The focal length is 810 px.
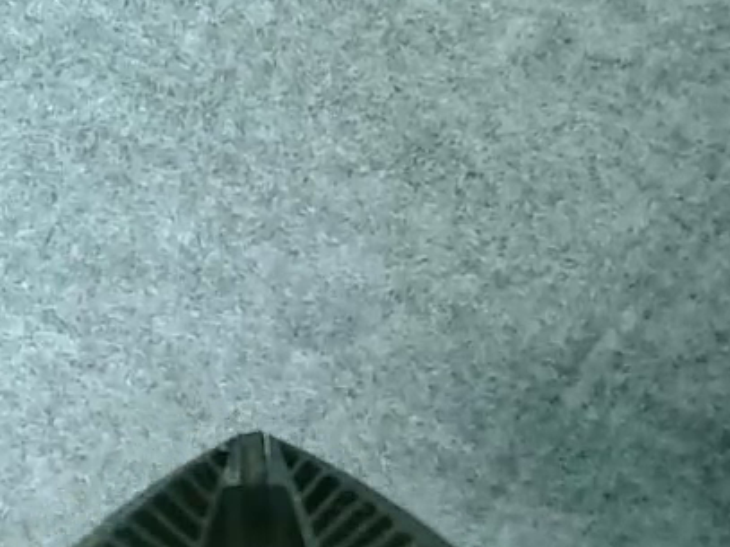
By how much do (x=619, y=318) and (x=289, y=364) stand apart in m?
0.09

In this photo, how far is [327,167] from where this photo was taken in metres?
0.23

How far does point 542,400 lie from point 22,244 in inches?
5.89

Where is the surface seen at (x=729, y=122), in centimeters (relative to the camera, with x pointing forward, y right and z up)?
(22.1, 9.5, 3.9)

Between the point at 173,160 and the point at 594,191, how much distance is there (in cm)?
11.5

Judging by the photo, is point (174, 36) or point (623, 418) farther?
point (174, 36)

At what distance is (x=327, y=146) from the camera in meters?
0.23

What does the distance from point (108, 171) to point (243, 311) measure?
56 millimetres

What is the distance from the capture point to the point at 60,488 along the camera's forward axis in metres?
0.21

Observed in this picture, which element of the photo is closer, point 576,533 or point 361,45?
point 576,533

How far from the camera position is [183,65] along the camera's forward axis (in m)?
0.23

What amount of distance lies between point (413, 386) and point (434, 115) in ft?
0.24

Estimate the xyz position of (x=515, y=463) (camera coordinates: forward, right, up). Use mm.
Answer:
(210, 39, -49)

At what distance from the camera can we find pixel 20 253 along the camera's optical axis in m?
0.23

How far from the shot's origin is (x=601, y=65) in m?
0.23

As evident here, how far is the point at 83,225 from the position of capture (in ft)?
0.74

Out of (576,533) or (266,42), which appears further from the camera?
(266,42)

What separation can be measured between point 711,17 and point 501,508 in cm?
14.1

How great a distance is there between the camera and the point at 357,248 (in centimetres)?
22.1

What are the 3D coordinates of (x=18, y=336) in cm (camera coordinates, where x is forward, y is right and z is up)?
(22.1, -9.7, -1.7)

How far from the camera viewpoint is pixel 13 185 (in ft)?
0.75
